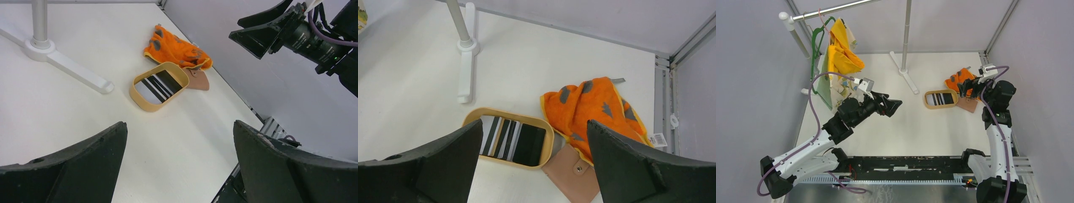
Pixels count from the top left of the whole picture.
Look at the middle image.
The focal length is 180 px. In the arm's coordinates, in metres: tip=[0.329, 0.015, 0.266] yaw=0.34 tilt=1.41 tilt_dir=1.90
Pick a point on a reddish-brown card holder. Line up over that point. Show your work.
Reddish-brown card holder: pixel (573, 177)
Where the gripper would land: (532, 173)
Error right in the image ≈ 0.079 m
Error up in the image ≈ -0.011 m
Image right, in the arm's axes = (cos(yaw), sin(yaw)) = (cos(0.34), sin(0.34)) = (0.943, 0.333)
Image up, in the arm's axes = (-sin(yaw), cos(yaw)) = (-0.333, 0.943)
Move = error right * image right + error up * image up = 0.079 * (0.943, 0.333) + (-0.011) * (-0.333, 0.943) = (0.078, 0.016) m
New position = tip + move = (0.329, 0.015) + (0.078, 0.016) = (0.407, 0.031) m
Distance to move = sqrt(0.078^2 + 0.016^2) = 0.080 m
Lined up already (within 0.02 m)? 0.080 >= 0.02, so no
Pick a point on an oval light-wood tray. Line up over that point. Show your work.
Oval light-wood tray: pixel (550, 143)
Where the gripper would land: (532, 173)
Error right in the image ≈ 0.038 m
Error up in the image ≈ 0.057 m
Image right, in the arm's axes = (cos(yaw), sin(yaw)) = (cos(0.34), sin(0.34)) = (0.943, 0.333)
Image up, in the arm's axes = (-sin(yaw), cos(yaw)) = (-0.333, 0.943)
Move = error right * image right + error up * image up = 0.038 * (0.943, 0.333) + 0.057 * (-0.333, 0.943) = (0.017, 0.066) m
New position = tip + move = (0.329, 0.015) + (0.017, 0.066) = (0.346, 0.081) m
Distance to move = sqrt(0.017^2 + 0.066^2) = 0.068 m
Lined up already (within 0.02 m)? 0.068 >= 0.02, so no
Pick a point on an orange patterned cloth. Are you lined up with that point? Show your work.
Orange patterned cloth: pixel (590, 106)
Where the gripper would land: (532, 173)
Error right in the image ≈ 0.125 m
Error up in the image ≈ 0.133 m
Image right, in the arm's axes = (cos(yaw), sin(yaw)) = (cos(0.34), sin(0.34)) = (0.943, 0.333)
Image up, in the arm's axes = (-sin(yaw), cos(yaw)) = (-0.333, 0.943)
Move = error right * image right + error up * image up = 0.125 * (0.943, 0.333) + 0.133 * (-0.333, 0.943) = (0.074, 0.167) m
New position = tip + move = (0.329, 0.015) + (0.074, 0.167) = (0.403, 0.182) m
Distance to move = sqrt(0.074^2 + 0.167^2) = 0.183 m
Lined up (within 0.02 m)? 0.183 >= 0.02, so no
